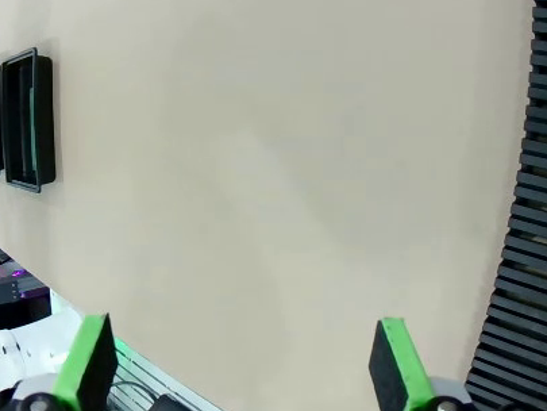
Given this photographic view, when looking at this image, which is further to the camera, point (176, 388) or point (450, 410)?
point (176, 388)

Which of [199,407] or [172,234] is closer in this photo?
[172,234]

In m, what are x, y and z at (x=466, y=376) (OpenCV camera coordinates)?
(0.120, 0.105, 0.268)

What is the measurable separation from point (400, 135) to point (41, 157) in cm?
48.4

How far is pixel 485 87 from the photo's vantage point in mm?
241

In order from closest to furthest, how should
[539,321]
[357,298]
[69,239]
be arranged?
[539,321] → [357,298] → [69,239]

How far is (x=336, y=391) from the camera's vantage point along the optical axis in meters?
0.34

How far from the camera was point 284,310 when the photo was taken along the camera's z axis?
36.0cm

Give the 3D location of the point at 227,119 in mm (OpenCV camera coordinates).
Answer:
(-36, -67, 373)

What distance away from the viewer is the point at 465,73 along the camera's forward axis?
0.25 m

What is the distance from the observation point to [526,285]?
22.0 cm

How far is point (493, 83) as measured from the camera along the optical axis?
9.36 inches

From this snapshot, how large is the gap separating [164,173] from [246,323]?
0.514 feet

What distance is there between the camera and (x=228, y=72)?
0.36 meters

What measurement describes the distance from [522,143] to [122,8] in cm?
40.2

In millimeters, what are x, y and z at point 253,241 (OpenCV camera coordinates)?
(-15, 28, 372)

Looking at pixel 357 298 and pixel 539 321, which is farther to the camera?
pixel 357 298

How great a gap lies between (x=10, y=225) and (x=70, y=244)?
258mm

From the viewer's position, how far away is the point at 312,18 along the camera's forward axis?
0.31m

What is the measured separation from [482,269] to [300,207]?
0.440ft

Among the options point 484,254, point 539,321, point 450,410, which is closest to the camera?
point 450,410

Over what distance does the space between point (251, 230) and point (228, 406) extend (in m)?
0.18

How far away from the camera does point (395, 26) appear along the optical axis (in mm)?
270
